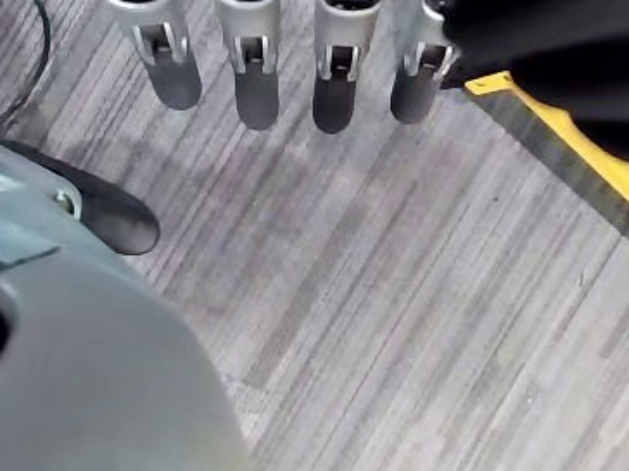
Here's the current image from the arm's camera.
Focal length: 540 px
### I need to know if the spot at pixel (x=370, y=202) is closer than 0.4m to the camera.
No

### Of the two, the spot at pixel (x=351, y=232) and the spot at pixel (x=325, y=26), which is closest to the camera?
The spot at pixel (x=325, y=26), by the look of it.

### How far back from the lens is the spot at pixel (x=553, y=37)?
Maybe 0.068m.

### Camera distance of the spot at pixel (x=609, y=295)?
Somewhere near 0.889m.

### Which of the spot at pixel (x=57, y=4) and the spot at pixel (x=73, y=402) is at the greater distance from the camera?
The spot at pixel (x=57, y=4), by depth.

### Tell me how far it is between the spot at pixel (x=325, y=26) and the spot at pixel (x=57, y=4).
Estimated: 0.502m.

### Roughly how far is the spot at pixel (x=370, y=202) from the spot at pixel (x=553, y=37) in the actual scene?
Somewhere around 0.624m.

